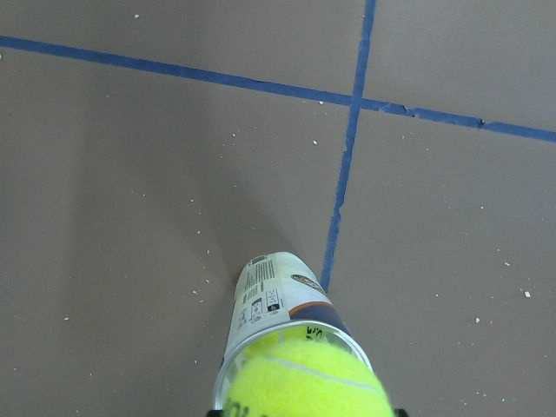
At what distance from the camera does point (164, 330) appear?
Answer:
About 39.4 cm.
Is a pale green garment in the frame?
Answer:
No.
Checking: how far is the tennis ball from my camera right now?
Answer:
About 14.2 cm.
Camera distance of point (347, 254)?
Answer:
About 39.6 cm.
